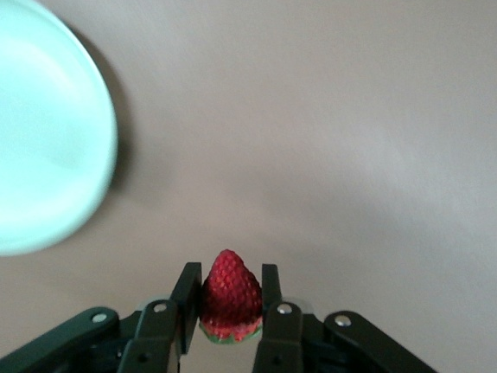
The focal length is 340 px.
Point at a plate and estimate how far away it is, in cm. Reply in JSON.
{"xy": [33, 130], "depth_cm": 26.5}
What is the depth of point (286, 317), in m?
0.11
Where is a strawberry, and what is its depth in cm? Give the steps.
Position in the image: (228, 297)
Endpoints: (231, 250), (231, 342)
Apparent size = 342 − 250 = 92 px
Actual size ≈ 3.8 cm
Depth = focal length × actual size / apparent size = 340 × 3.8 / 92 = 14.0 cm
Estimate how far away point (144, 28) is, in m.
0.26
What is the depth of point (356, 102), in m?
0.28
